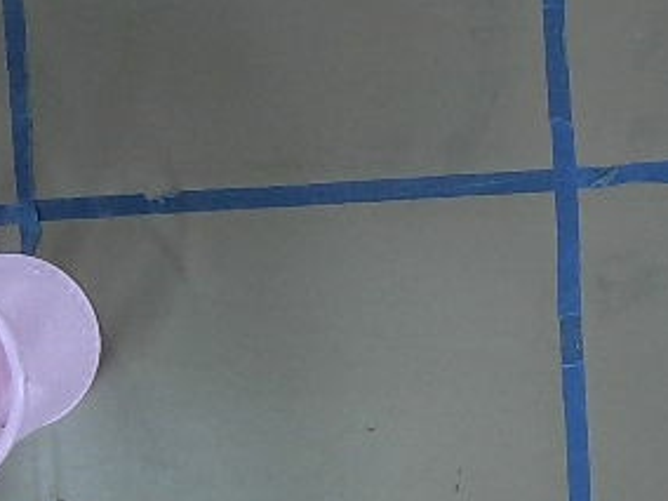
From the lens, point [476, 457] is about 20 inches away.
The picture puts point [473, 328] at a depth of 20 inches.
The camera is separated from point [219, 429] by 20 inches.
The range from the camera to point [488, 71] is 19 inches.
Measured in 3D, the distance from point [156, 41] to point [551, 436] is 10 inches.
